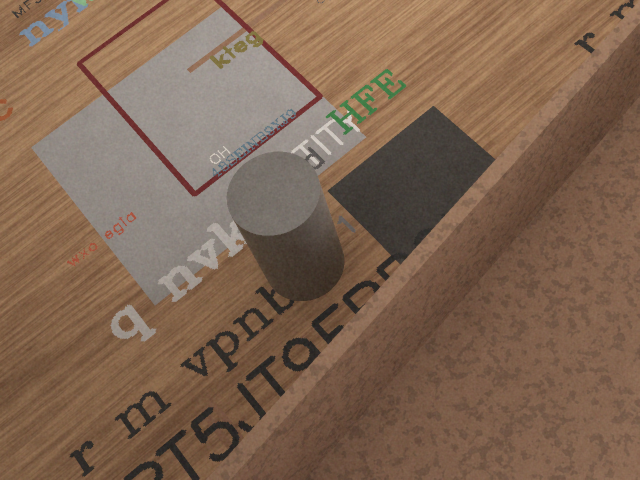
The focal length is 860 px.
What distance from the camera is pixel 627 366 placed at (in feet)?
1.11

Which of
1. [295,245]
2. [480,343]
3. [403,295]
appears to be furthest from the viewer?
[480,343]

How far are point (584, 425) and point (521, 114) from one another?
14.8 cm

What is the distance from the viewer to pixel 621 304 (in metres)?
0.35

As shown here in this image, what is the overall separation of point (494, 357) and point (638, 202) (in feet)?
0.31

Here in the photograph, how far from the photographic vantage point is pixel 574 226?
368 millimetres

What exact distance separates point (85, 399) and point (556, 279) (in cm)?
21.0

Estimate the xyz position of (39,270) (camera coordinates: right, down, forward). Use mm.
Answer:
(-134, 15, 408)

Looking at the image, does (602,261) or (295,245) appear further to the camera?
(602,261)

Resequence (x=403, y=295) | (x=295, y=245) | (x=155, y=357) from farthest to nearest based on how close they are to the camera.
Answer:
(x=155, y=357)
(x=295, y=245)
(x=403, y=295)

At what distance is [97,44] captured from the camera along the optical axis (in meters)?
0.46

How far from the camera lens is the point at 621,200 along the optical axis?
0.37m

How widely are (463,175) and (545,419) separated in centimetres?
11.7

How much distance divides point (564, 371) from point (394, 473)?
79 millimetres

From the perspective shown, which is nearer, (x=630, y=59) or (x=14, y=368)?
(x=630, y=59)

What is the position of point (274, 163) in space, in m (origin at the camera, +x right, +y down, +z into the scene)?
(-0.018, -0.030, 0.333)

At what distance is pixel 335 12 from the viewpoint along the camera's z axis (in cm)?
44.6

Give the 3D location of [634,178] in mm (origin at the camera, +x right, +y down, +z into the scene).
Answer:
(137, -27, 373)

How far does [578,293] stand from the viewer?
0.35 m

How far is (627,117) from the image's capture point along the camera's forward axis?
0.39 meters

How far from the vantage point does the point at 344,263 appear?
15.11 inches

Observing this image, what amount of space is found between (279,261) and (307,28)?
15.8 centimetres
